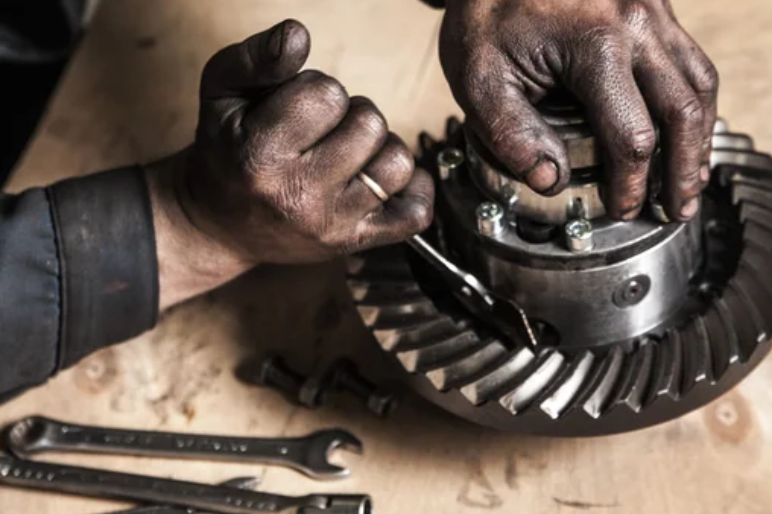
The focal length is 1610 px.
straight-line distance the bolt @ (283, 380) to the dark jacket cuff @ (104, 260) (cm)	9.8
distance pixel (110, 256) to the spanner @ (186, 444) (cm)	9.2
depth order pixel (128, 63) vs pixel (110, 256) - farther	pixel (128, 63)
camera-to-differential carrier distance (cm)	67.9
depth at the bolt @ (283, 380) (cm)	73.8
